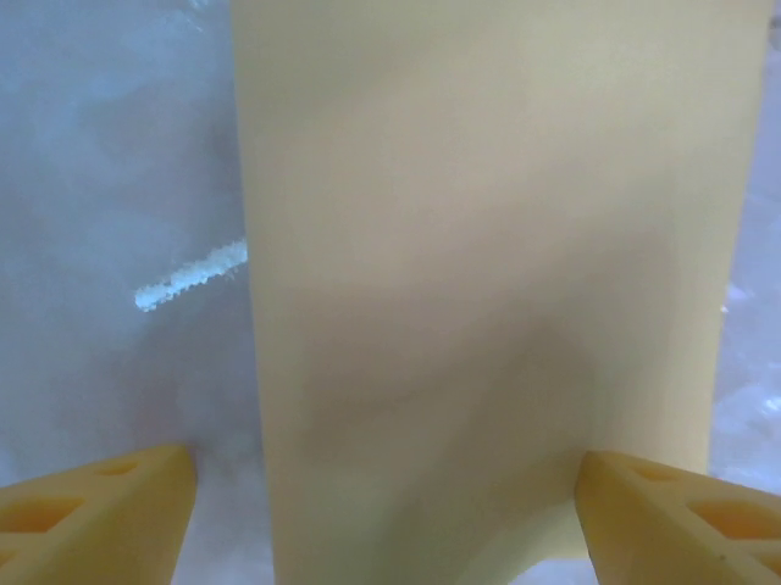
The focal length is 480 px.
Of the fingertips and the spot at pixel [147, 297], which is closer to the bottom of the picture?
the fingertips
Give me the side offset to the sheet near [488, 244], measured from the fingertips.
right: 0.018 m
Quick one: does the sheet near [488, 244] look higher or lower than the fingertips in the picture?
higher
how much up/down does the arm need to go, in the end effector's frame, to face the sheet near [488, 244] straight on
up: 0.043 m
